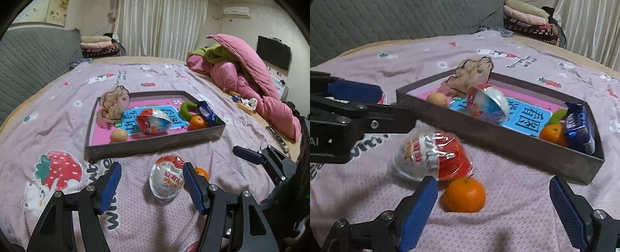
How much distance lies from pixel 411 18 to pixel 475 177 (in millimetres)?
951

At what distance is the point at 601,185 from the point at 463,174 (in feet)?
0.534

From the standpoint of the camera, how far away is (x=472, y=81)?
326 millimetres

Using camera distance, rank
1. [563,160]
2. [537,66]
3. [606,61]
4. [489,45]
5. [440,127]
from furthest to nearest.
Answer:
[606,61]
[489,45]
[537,66]
[440,127]
[563,160]

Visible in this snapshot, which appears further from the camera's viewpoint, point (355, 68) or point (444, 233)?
point (355, 68)

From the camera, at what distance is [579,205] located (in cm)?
7.0

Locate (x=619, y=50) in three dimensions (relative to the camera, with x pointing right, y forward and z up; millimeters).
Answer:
(2199, 1742, 1155)

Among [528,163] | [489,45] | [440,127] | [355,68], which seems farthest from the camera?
[489,45]

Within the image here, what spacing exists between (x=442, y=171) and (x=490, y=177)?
5.6cm

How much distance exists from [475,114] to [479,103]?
18 mm

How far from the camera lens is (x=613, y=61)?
6.168ft

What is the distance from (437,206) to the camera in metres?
0.152

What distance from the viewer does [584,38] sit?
2040mm

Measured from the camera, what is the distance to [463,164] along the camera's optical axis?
173mm

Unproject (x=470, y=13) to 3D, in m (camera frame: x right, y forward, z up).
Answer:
(0.012, 1.233, 0.886)

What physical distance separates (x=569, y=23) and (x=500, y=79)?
258.1 cm

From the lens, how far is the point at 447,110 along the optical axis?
0.226 meters

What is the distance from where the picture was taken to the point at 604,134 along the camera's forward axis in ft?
0.890

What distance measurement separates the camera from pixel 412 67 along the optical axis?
0.442 meters

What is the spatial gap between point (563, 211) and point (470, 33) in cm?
145.6

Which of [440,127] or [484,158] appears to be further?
[440,127]

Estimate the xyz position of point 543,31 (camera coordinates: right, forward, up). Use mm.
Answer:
(824, 1653, 1055)
